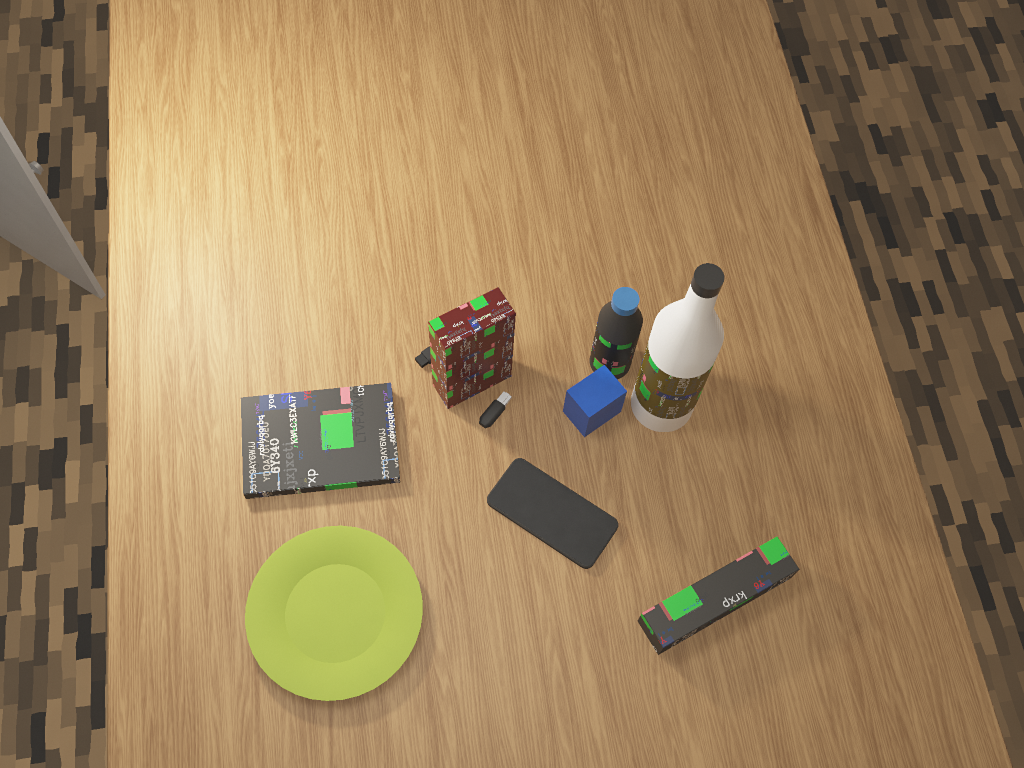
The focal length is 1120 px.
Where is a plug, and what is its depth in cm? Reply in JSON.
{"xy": [494, 410], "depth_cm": 134.0}
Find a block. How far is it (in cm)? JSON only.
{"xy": [594, 401], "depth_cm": 129.8}
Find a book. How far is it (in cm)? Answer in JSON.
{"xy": [318, 440], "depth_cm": 131.2}
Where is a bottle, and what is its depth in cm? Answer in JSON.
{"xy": [617, 333], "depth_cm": 127.3}
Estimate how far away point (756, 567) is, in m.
1.24
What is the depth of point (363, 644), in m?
1.23
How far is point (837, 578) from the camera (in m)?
1.28
